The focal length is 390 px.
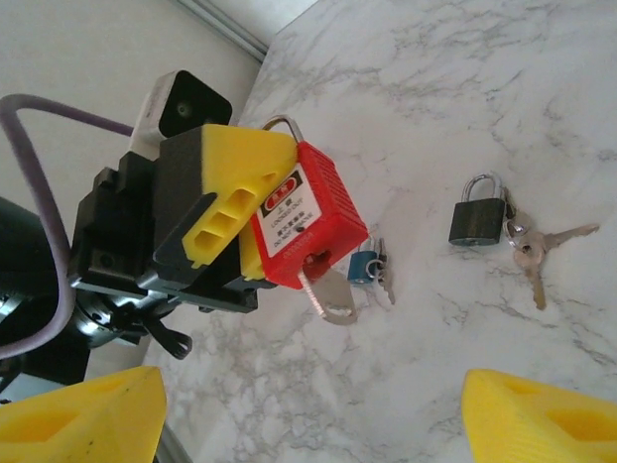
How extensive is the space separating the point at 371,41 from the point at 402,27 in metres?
0.052

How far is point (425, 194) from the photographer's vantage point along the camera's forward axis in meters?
0.306

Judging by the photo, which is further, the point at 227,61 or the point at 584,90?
the point at 227,61

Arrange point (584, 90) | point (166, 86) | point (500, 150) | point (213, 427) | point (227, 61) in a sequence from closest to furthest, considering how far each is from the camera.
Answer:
point (166, 86) → point (584, 90) → point (500, 150) → point (213, 427) → point (227, 61)

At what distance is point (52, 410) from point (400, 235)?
10.58 inches

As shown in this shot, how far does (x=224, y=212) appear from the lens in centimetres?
15.5

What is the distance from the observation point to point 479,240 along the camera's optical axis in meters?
0.241

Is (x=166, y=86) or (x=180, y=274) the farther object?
(x=166, y=86)

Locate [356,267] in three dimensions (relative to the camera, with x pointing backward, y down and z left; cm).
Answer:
(-31.8, 2.9, -3.9)

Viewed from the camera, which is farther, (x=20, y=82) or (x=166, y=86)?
(x=20, y=82)

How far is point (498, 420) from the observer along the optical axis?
2.97 inches

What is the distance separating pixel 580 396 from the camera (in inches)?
2.90

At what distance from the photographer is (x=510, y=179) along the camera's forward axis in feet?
0.827

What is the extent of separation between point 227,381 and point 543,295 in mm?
333

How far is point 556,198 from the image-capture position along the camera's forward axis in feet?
0.732

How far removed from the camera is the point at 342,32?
548mm

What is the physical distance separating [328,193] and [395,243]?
7.19 inches

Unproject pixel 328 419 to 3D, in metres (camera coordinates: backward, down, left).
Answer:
(-0.292, 0.142, -0.015)

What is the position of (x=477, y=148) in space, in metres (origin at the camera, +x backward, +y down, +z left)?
(-0.282, -0.060, -0.123)

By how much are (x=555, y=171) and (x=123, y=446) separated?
0.253 metres

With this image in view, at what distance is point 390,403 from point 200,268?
165 millimetres

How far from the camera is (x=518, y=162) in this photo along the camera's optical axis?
0.252m

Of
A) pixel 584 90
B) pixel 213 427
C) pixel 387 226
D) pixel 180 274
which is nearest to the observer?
pixel 180 274
